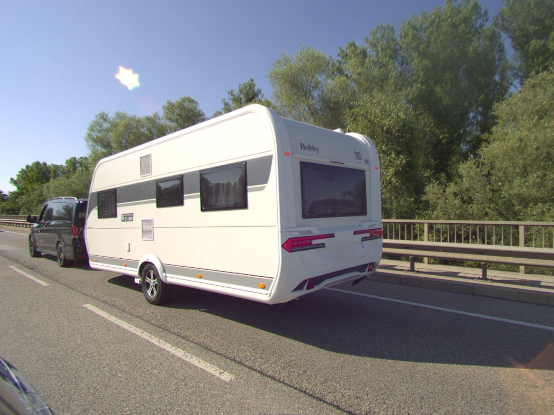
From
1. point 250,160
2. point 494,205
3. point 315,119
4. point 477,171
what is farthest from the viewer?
point 494,205

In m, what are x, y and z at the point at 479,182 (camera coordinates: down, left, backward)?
(-0.64, -5.29, -8.84)

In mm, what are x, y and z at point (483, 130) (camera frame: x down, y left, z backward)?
(-2148, -5953, -9759)

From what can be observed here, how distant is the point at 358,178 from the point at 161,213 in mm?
3029

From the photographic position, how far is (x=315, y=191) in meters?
3.27

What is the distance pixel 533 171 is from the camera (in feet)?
28.7

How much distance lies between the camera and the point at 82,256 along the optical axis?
849cm

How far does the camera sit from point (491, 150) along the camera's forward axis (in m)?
10.5

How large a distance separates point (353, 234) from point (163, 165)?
10.2ft

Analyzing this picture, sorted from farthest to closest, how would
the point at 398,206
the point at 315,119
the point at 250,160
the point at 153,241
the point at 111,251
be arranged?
the point at 111,251, the point at 153,241, the point at 398,206, the point at 250,160, the point at 315,119

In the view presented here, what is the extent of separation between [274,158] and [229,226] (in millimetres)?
1047

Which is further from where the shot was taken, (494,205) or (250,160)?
(494,205)

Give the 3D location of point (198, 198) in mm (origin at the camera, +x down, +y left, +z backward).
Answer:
(-118, 1034, -4633)

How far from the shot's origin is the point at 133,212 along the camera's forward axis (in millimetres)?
5929

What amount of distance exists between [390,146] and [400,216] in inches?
37.3

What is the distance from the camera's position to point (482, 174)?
8.54 metres

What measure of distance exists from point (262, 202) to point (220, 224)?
29.0 inches

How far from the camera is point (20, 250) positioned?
1366 cm

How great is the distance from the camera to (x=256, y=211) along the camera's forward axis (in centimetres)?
382

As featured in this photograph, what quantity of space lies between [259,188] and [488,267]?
18.2 ft

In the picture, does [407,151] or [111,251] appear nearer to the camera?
[407,151]

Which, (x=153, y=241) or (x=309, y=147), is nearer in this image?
(x=309, y=147)

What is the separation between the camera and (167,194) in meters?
5.15
